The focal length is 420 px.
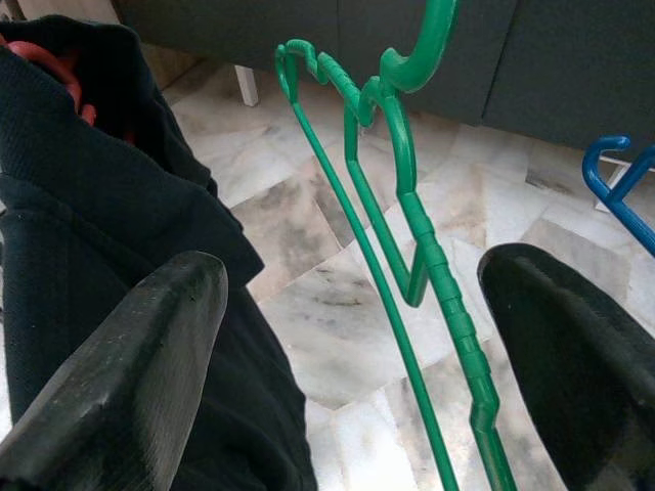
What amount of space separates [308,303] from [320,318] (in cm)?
4.8

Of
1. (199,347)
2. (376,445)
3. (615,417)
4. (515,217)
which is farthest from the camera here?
(515,217)

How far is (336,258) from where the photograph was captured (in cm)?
101.6

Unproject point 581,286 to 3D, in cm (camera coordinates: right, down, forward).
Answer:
(4.4, 0.7, 7.5)

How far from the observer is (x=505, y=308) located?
0.091m

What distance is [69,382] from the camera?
57 millimetres

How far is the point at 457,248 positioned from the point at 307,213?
0.394m

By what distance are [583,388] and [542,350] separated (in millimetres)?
12

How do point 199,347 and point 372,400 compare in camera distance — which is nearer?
point 199,347

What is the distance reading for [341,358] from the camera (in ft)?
2.865

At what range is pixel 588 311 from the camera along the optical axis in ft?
0.225

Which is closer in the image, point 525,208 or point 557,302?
point 557,302

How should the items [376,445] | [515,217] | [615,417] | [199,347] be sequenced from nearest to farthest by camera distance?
[615,417], [199,347], [376,445], [515,217]

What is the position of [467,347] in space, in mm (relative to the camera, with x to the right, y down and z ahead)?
(30, 23, 95)

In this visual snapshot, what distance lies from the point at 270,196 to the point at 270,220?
84 millimetres

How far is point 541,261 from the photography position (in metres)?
0.086

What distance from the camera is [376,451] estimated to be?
2.527 ft

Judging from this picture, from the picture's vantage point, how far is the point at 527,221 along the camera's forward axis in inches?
41.58

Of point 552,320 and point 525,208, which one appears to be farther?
point 525,208

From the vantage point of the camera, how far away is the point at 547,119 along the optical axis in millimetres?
886

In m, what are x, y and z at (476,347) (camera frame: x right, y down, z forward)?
(0.032, 0.023, 0.095)

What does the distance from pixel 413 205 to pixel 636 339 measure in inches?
2.54

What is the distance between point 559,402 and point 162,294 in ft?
0.237
